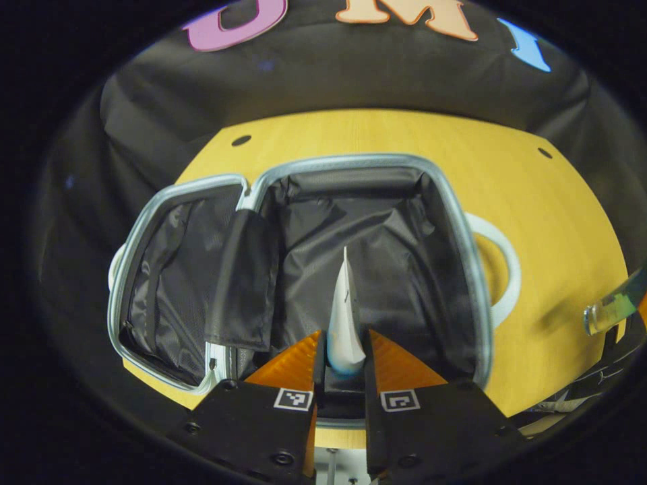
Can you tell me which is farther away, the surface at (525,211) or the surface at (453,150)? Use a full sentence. Comparing the surface at (525,211) with the surface at (453,150), the object at greater depth is the surface at (453,150).
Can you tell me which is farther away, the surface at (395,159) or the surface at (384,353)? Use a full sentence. Comparing the surface at (395,159) with the surface at (384,353), the object at greater depth is the surface at (395,159).
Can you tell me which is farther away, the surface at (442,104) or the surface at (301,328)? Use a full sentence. Comparing the surface at (442,104) with the surface at (301,328), the object at greater depth is the surface at (442,104).
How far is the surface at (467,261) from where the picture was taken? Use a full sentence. Measured from the camera, the surface at (467,261) is 0.16 m away.
